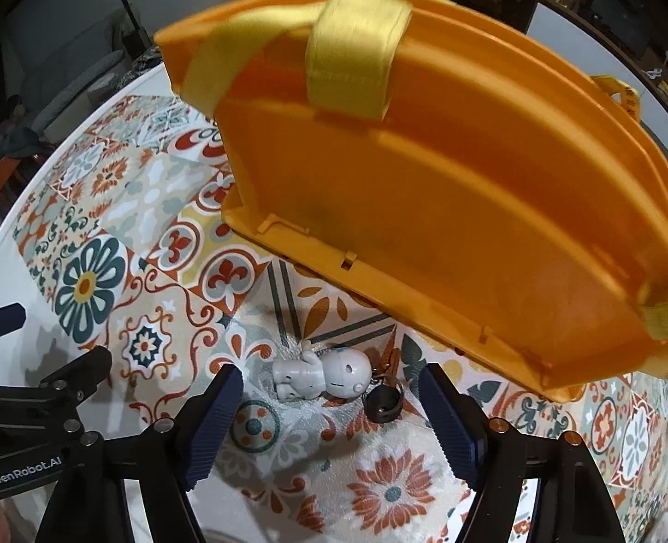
* **range the large orange plastic case @ (x=440, y=183) to the spot at pixel (x=292, y=82):** 5.4 cm
* **the spot at pixel (x=240, y=148)–the small white figurine @ (x=321, y=375) distance:** 11.2 cm
* **camera depth of the large orange plastic case @ (x=440, y=183):** 7.8 cm
* **the spot at pixel (x=251, y=67) z distance from camera:** 6.6 cm
* **the small white figurine @ (x=321, y=375) z-depth:** 13.1 cm
